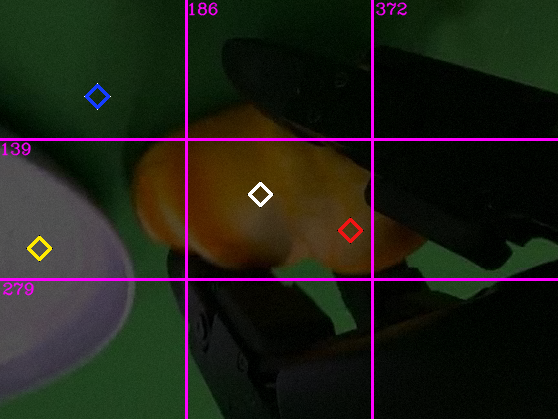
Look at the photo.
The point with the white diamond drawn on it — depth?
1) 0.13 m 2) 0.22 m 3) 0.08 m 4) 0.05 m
1
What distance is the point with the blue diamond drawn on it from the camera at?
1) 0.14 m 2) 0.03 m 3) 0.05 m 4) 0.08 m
1
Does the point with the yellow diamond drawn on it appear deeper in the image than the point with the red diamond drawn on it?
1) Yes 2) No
1
